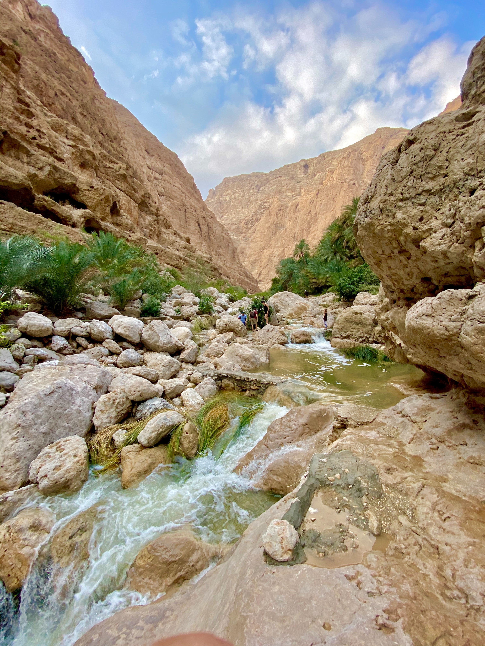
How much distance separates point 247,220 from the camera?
7194 centimetres

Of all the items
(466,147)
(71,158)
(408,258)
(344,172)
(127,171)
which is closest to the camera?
(466,147)

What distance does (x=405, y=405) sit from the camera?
3232 mm

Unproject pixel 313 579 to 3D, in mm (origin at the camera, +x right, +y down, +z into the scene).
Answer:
(382, 1385, 1400)

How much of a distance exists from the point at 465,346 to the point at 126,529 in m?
3.51

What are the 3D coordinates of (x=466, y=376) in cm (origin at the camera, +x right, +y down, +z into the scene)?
(222, 53, 258)

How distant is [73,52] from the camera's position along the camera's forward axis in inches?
1030

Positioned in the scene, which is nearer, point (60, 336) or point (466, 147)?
point (466, 147)

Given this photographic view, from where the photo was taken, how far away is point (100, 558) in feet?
7.82

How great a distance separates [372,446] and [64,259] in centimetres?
674

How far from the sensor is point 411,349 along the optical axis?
340cm

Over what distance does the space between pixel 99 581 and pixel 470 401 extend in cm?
386

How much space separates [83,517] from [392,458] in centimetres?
308

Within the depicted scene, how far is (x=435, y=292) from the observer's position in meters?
2.95

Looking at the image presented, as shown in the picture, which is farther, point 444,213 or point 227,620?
point 444,213

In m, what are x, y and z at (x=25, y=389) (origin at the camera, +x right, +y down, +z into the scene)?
(-2.74, 0.84, 3.29)

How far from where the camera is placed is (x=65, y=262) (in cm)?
584

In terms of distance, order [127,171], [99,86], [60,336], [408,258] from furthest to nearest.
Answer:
[99,86] > [127,171] > [60,336] > [408,258]

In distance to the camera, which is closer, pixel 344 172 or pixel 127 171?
pixel 127 171

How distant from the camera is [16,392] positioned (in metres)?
3.27

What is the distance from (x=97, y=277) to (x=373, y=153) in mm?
78495

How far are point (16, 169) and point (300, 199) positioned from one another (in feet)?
212

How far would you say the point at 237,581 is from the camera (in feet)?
5.04
